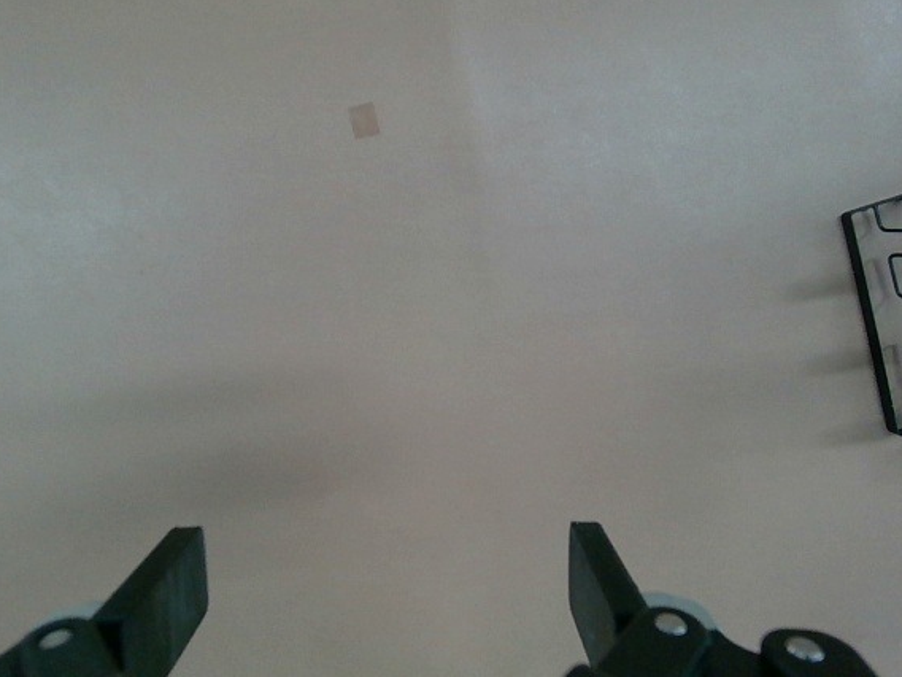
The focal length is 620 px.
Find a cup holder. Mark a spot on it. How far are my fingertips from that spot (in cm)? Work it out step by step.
Where the fingertips would meet: at (390, 535), depth ≈ 16.4 cm
Cup holder: at (890, 312), depth ≈ 59.0 cm
Forward = object depth - fingertip depth = 59.0 - 16.4 = 42.6 cm
Right of the fingertips ≈ 45.6 cm
Down from the fingertips ≈ -5.3 cm
Distance = sqrt(forward^2 + right^2 + down^2) = sqrt(42.6^2 + 45.6^2 + (-5.3)^2) = 62.6 cm
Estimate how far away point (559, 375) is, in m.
0.591
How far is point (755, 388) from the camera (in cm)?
59.5
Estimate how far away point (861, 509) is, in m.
0.609
